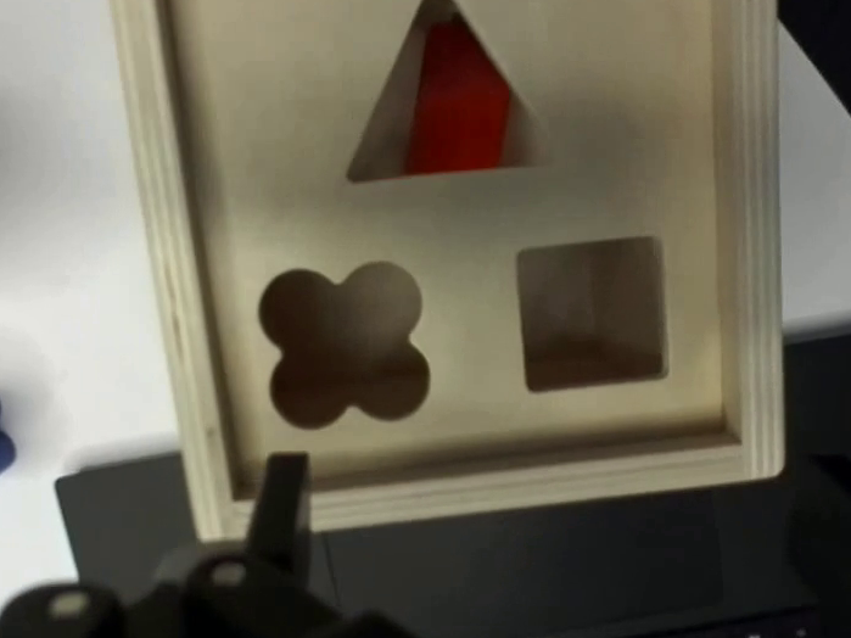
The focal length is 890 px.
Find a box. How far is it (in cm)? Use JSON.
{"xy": [488, 331], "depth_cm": 21.1}
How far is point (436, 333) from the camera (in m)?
0.210
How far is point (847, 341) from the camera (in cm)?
34.2
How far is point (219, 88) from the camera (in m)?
0.196
